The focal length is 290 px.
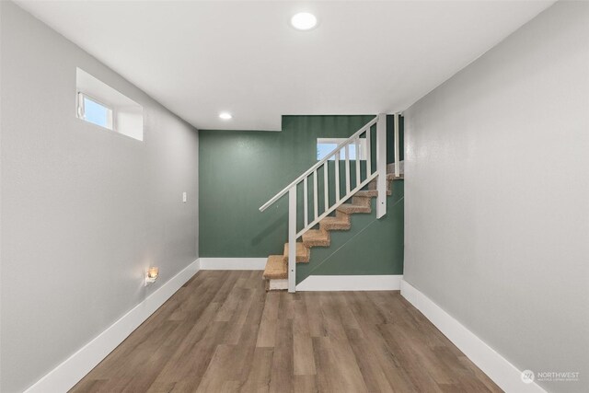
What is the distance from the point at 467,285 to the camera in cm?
218

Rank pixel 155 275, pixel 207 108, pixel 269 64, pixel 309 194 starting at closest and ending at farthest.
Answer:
pixel 269 64
pixel 155 275
pixel 207 108
pixel 309 194

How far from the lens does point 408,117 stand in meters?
3.35

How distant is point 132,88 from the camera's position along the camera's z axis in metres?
2.54

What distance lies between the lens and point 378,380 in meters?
1.84

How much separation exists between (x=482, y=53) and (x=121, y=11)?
2252 mm

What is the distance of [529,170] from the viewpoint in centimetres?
162

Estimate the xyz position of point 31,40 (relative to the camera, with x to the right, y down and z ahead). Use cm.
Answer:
(-139, -83, 154)

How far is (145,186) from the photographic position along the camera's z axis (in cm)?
281

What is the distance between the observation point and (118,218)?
2342 mm

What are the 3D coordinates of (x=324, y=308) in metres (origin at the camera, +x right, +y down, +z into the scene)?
(0.31, 1.16, 2.99)

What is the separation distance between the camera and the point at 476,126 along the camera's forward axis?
2082 millimetres

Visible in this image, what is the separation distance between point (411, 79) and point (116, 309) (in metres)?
3.06

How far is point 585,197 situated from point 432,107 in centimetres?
166

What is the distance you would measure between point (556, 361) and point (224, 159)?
13.4 feet

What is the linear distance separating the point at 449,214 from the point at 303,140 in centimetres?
253

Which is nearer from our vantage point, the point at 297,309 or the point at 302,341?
the point at 302,341

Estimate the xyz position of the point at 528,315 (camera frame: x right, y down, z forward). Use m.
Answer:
(1.31, 0.67, 1.63)

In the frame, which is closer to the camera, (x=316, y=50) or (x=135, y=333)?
(x=316, y=50)

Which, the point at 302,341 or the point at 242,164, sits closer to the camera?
the point at 302,341

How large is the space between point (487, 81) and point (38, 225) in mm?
2874

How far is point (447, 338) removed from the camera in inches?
93.5

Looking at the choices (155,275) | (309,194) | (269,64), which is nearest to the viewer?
(269,64)
